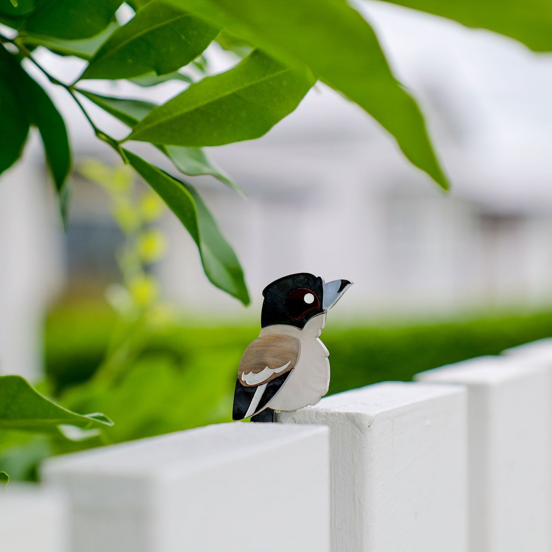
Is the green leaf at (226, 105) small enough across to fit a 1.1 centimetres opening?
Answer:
No.
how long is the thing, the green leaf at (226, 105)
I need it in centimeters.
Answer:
6.8 centimetres.
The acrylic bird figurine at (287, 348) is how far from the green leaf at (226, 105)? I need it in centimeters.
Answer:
9.4 centimetres.
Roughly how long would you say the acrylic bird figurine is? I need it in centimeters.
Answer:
5.9 centimetres.
